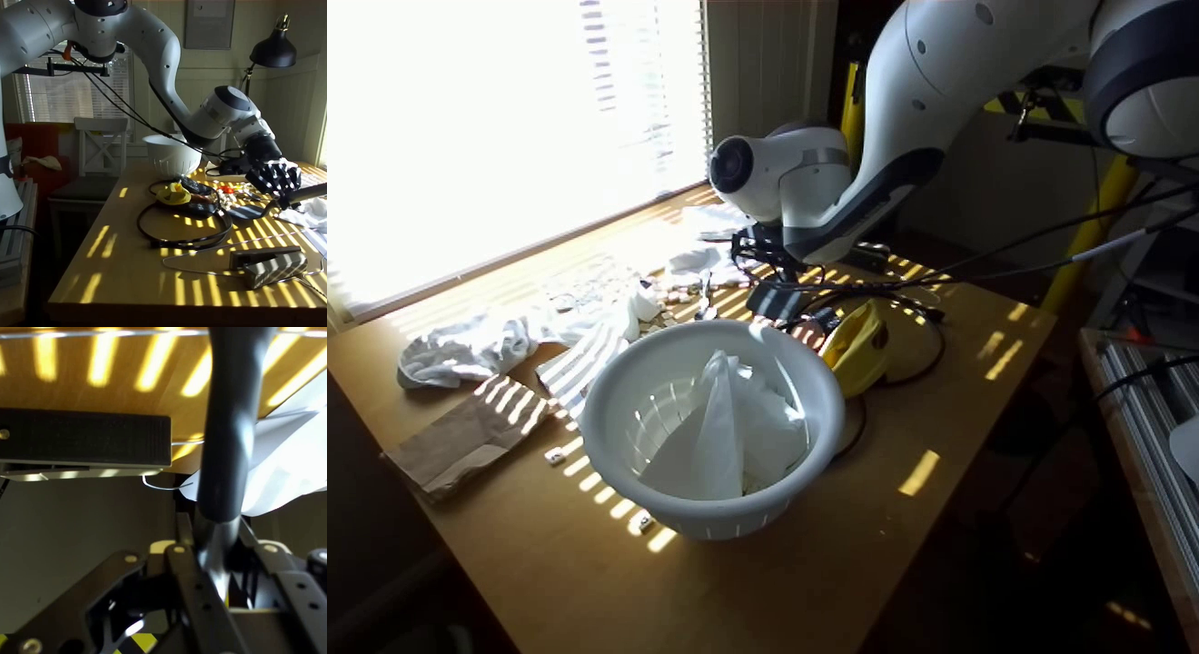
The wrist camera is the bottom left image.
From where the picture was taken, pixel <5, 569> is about 153.0 centimetres away.
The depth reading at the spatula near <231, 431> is 11.1 centimetres.
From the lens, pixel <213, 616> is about 8.5 centimetres away.
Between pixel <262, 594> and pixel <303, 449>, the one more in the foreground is pixel <262, 594>.
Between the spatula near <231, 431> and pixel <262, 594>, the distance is 5.8 centimetres.
